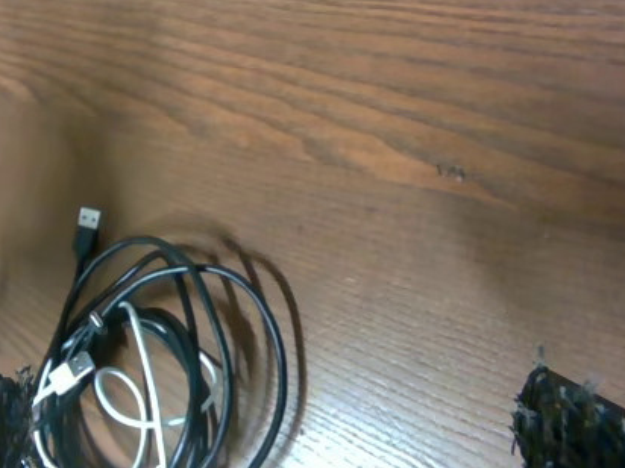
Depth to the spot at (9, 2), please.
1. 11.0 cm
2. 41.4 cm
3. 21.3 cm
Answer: 2. 41.4 cm
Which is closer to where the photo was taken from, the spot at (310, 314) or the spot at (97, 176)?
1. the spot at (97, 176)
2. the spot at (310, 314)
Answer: 2. the spot at (310, 314)
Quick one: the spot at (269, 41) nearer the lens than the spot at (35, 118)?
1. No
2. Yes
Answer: 2. Yes
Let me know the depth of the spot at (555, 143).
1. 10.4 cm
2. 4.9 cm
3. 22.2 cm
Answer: 3. 22.2 cm
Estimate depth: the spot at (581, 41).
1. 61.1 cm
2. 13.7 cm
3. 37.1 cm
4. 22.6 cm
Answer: 4. 22.6 cm
